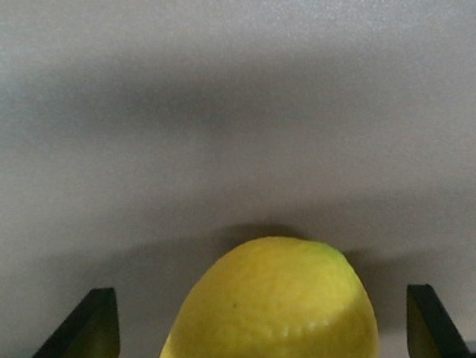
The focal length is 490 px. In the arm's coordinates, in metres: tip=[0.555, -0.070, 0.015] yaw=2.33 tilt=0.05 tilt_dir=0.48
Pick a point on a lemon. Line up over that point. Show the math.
Lemon: at (274, 334)
Going straight down, the gripper lands at: (263, 293)
Offset right in the picture ≈ 0.005 m
Offset up in the picture ≈ 0.004 m
Picture right, in the arm's axes = (cos(yaw), sin(yaw)) = (cos(2.33), sin(2.33)) = (-0.688, 0.725)
Picture up, in the arm's axes = (-sin(yaw), cos(yaw)) = (-0.725, -0.688)
Move = offset right × picture right + offset up × picture up = 0.005 × (-0.688, 0.725) + 0.004 × (-0.725, -0.688) = (-0.006, 0.001) m
New position = tip + move = (0.555, -0.070) + (-0.006, 0.001) = (0.549, -0.069) m
Length of the move = √((-0.006)² + 0.001²) = 0.006 m
Lined up to begin with (within 0.02 m)? 0.006 < 0.02, so yes
